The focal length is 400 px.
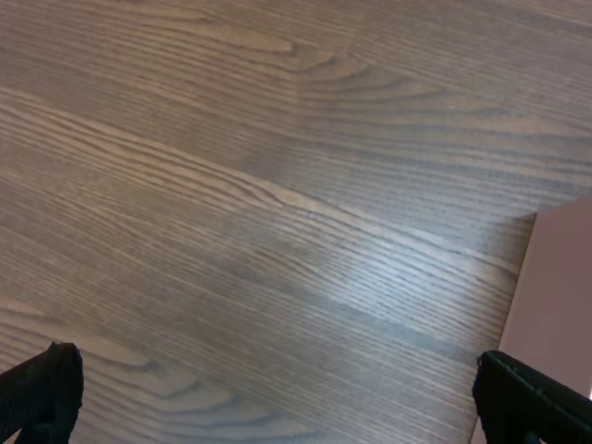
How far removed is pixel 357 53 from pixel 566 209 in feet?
0.655

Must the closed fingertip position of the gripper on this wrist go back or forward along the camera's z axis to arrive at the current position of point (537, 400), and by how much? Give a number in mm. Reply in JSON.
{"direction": "back", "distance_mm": 20}

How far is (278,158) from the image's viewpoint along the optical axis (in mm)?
327

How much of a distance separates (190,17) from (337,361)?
1.043ft

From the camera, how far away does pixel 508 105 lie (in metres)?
0.329

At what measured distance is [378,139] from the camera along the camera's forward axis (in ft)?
1.074

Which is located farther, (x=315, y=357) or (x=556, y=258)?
(x=315, y=357)

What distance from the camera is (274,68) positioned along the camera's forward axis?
34.2 cm

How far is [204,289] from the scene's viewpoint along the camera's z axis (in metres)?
0.310

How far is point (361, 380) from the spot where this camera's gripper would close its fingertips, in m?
0.221

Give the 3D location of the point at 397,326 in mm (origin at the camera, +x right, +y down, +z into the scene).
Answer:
(75, 78, 300)

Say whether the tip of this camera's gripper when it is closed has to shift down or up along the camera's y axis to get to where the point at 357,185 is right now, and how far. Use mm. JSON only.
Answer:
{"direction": "up", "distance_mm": 63}

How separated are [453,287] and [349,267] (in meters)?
0.079

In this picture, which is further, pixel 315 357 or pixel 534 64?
pixel 534 64

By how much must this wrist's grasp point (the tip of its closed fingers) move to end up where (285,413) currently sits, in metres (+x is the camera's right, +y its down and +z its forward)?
(-0.004, 0.106, 0.196)

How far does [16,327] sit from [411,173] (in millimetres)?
338

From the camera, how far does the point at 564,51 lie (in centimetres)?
33.6

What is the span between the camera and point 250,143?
1.085 feet

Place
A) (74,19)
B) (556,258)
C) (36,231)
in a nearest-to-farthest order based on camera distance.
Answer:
(556,258) → (36,231) → (74,19)

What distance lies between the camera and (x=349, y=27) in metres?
0.347

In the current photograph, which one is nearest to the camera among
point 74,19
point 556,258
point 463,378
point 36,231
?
point 556,258

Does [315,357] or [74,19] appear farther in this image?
[74,19]

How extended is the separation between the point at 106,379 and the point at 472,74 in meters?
0.381

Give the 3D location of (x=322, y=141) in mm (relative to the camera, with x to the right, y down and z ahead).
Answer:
(21, -66, 329)

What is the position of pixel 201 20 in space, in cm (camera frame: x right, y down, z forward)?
(-8.4, -18.0, 35.4)

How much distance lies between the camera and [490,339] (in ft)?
0.972

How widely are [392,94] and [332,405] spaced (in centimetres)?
24.9
